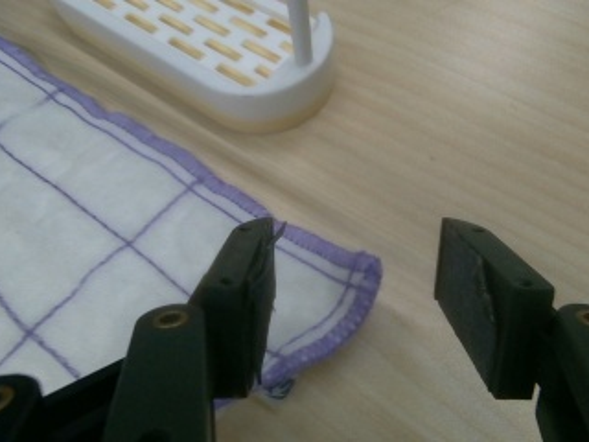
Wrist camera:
Judging from the image, how far is the point at [503, 80] from the point at [293, 247], in metres? Answer in a sentence.

The vector from the point at [503, 80] to the point at [293, 247] has a length of 0.128m.

Judging from the image, how far is the point at [194, 50] from the point at [400, 321], in metres? Answer in a sentence.

The vector from the point at [194, 50] to the point at [400, 321] has a length of 0.152m.

Judging from the image, how far is the point at [578, 231] from the point at [59, 378], in metres? Answer in a sentence.

The vector from the point at [578, 231] to the point at [59, 378] has a length of 0.199m.

